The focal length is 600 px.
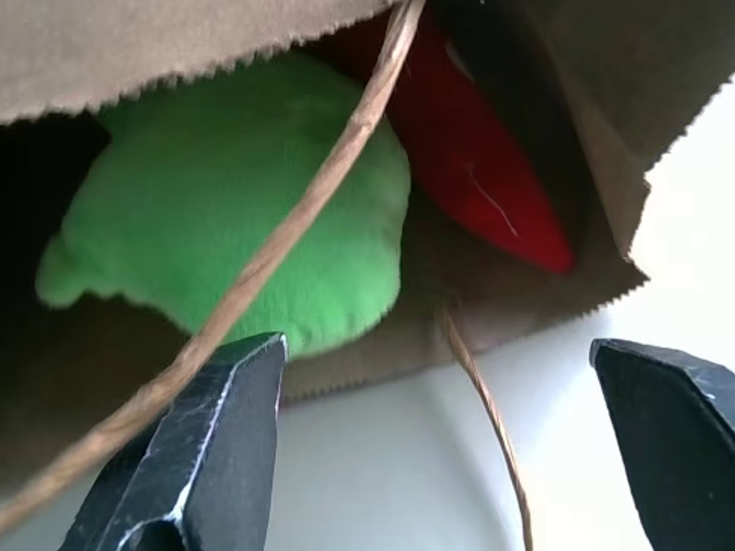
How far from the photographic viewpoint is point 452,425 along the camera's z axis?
0.494 feet

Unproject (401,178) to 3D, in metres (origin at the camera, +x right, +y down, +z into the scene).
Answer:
(0.008, -0.023, 0.138)

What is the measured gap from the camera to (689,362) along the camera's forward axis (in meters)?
0.078

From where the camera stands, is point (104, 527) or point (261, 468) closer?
point (104, 527)

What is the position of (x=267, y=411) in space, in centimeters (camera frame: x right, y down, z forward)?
(-1.5, 2.1, 9.0)

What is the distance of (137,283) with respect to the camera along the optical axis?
0.421ft

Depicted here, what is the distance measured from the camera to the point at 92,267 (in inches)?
5.14

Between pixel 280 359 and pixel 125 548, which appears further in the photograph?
pixel 280 359

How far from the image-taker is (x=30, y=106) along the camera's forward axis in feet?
0.242

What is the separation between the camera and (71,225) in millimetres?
130

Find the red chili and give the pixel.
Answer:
[481,158]

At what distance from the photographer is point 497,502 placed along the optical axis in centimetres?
14.0

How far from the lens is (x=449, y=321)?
6.40 inches

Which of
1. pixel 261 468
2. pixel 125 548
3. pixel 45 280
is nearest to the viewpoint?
pixel 125 548

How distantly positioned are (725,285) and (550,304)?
1.97 inches

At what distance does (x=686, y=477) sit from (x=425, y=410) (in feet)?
0.282

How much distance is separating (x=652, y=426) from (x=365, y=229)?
7.1cm

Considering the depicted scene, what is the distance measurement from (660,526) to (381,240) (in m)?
0.079
